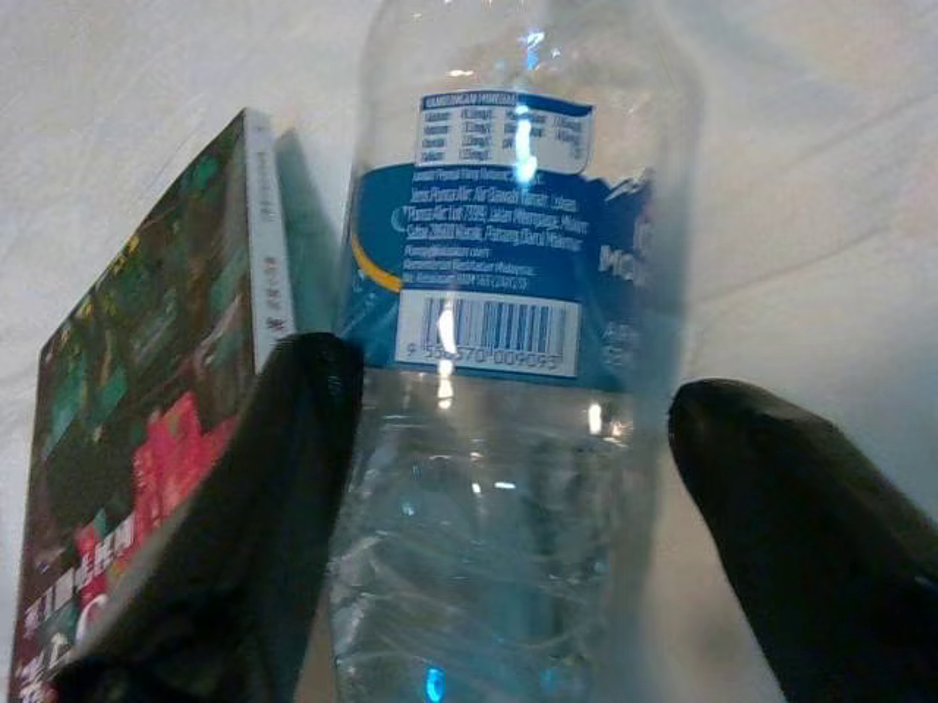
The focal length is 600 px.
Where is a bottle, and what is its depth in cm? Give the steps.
Pixel: (513, 131)
Edge pixels: (360, 345), (635, 358)
Size in the image = √((635 - 360)² + (358 - 345)²) = 275 px
Actual size ≈ 4.8 cm
Depth = focal length × actual size / size in the image = 600 × 4.8 / 275 = 10.5 cm
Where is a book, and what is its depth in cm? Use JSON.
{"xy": [154, 359], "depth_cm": 16.9}
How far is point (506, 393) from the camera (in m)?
0.097
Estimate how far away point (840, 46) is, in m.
0.108
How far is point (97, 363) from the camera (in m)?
0.197
